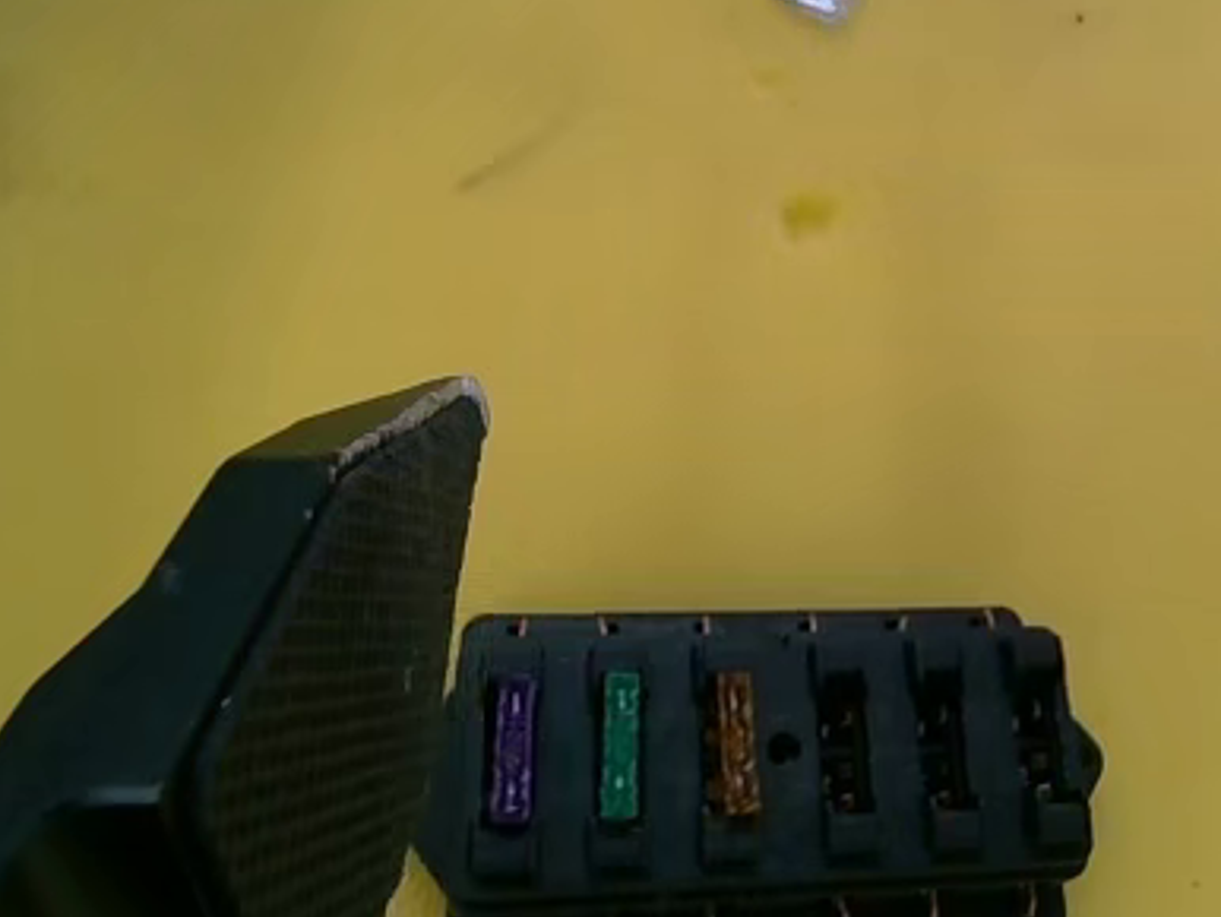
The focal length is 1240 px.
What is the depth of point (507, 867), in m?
0.155
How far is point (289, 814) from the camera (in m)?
0.065
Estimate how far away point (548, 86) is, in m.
0.250
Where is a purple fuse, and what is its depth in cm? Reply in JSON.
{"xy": [514, 773], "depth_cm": 16.1}
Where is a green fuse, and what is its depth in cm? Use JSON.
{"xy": [624, 687], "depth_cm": 16.8}
